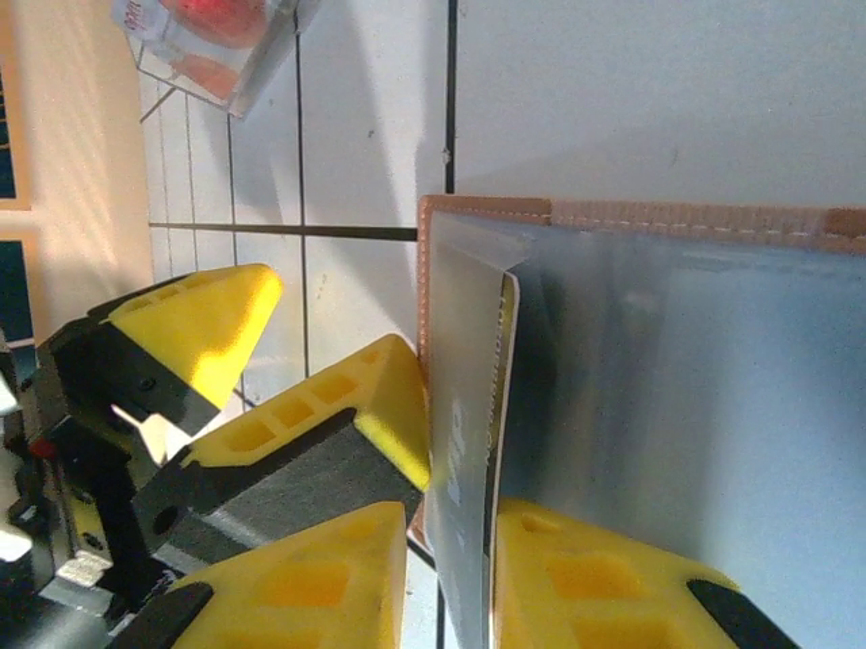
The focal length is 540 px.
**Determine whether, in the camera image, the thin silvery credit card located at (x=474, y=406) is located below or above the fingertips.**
above

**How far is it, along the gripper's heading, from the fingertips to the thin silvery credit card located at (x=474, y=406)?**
1.8 centimeters

